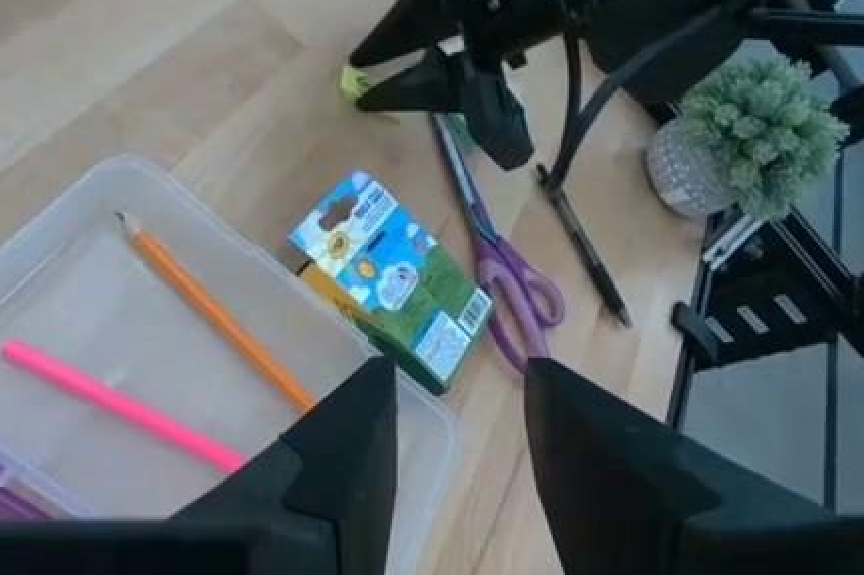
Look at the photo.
With pixel columns counted from the left edge, is the centre column minus the orange pencil at (151, 250)'s column negative or positive?
Options: negative | positive
=> positive
Ignoring the half of the frame that the orange pencil at (151, 250) is missing from, which half remains to look at, right or left?
Options: right | left
=> left
